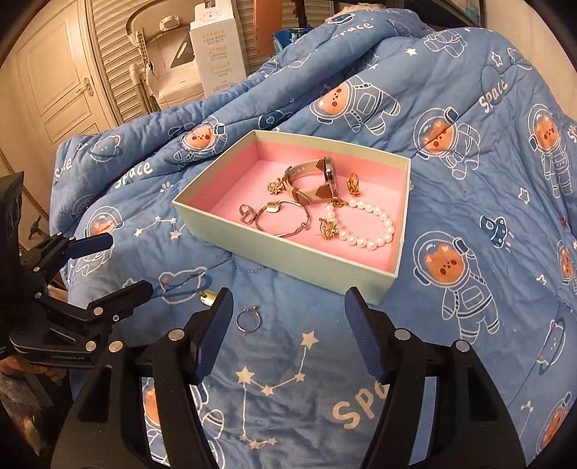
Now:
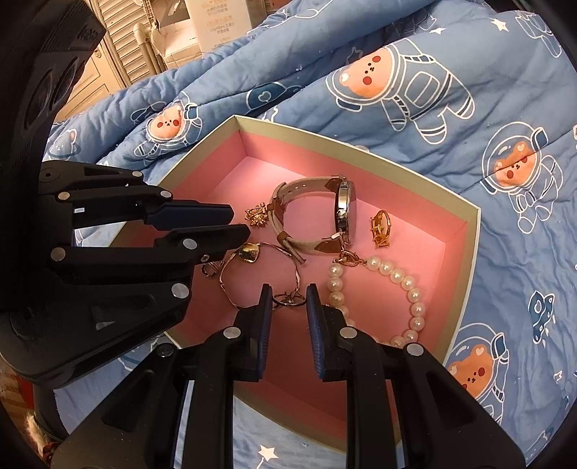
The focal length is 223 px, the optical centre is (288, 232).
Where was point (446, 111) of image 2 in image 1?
[383, 114]
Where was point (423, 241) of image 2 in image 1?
[383, 192]
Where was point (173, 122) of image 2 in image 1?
[205, 136]
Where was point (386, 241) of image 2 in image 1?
[357, 190]
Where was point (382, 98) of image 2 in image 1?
[344, 113]
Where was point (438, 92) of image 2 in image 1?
[376, 103]
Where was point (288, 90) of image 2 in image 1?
[285, 115]
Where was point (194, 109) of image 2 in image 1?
[221, 127]
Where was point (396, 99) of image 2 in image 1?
[352, 112]
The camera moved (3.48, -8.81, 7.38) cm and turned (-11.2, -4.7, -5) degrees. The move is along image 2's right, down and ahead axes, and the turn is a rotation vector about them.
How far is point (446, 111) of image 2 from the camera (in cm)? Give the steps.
Match in image 1: (383, 114)
Lens distortion: too large to triangulate
Estimated depth ≈ 11.1 cm
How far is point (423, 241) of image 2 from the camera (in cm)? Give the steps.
Match in image 1: (383, 192)
Lens distortion: too large to triangulate
Estimated depth ≈ 14.2 cm
